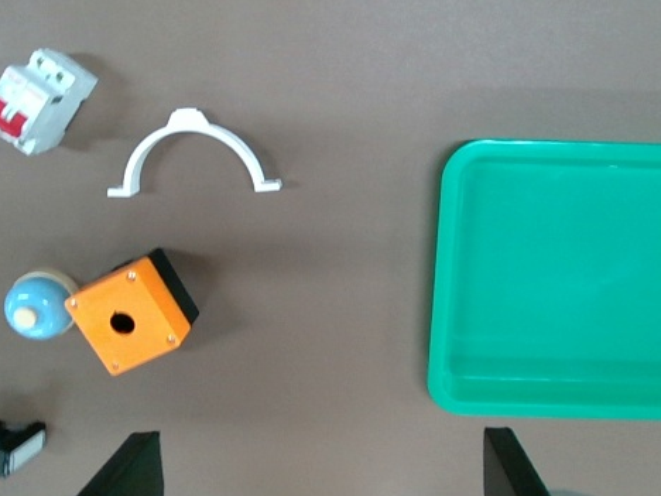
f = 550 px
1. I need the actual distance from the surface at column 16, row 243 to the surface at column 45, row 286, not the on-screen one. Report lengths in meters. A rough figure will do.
Roughly 0.06 m
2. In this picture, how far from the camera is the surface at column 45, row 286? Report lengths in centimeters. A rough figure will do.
Roughly 51 cm
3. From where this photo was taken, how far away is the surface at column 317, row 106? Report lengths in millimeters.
Roughly 471 mm
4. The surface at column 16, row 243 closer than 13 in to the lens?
Nope
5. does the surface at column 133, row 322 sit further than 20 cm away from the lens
Yep
